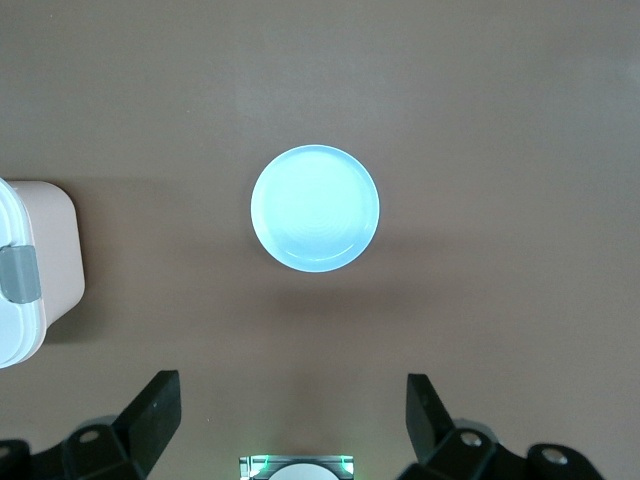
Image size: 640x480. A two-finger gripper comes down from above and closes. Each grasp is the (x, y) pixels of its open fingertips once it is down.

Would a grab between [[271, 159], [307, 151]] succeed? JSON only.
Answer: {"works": false, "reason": "too_narrow"}

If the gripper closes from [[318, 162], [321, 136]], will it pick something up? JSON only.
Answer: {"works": true}

